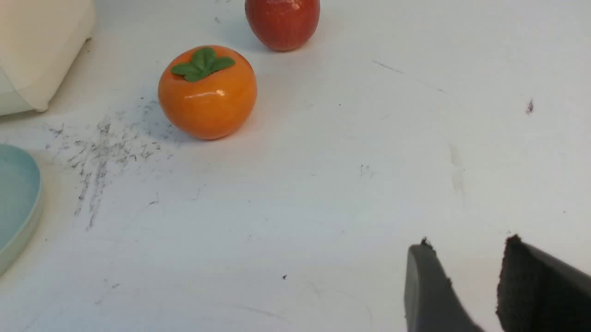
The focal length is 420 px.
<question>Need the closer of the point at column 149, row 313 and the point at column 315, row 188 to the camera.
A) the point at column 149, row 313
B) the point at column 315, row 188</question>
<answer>A</answer>
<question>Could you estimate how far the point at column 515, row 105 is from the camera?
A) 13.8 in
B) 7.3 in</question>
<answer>A</answer>
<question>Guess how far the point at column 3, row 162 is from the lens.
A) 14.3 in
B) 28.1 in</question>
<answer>A</answer>
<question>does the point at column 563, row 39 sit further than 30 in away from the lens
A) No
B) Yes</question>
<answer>A</answer>
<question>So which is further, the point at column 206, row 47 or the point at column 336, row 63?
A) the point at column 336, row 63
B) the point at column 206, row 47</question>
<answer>A</answer>
